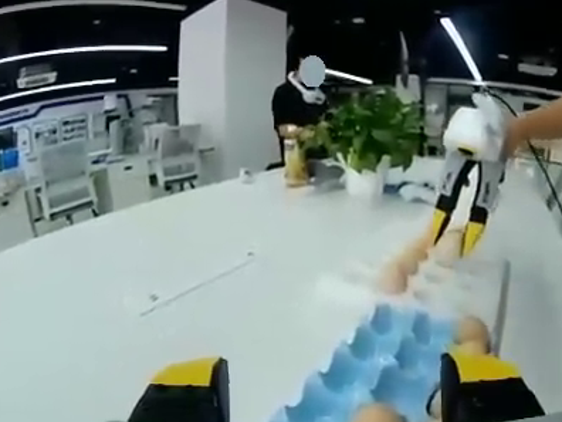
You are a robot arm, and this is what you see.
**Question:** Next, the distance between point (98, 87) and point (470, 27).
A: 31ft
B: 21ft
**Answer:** B

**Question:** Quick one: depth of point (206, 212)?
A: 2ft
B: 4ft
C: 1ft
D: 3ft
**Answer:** D

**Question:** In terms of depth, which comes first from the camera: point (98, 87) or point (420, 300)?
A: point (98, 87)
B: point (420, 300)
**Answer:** B

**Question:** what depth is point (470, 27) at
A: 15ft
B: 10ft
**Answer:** B

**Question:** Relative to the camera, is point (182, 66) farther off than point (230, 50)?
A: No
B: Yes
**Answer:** B

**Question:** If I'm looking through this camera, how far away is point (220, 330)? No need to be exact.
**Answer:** 1ft

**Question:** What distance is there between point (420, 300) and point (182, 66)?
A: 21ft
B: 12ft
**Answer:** B

